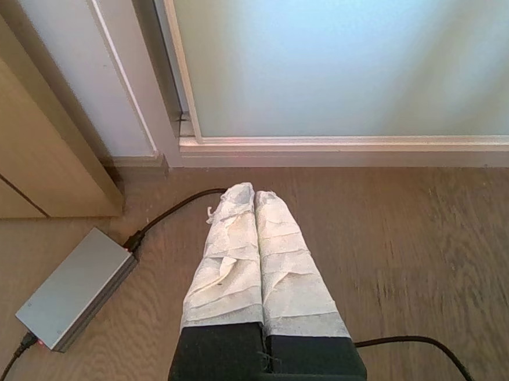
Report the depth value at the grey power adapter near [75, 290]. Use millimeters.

659 mm

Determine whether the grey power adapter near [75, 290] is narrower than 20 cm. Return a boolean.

true

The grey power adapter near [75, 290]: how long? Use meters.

0.207 m

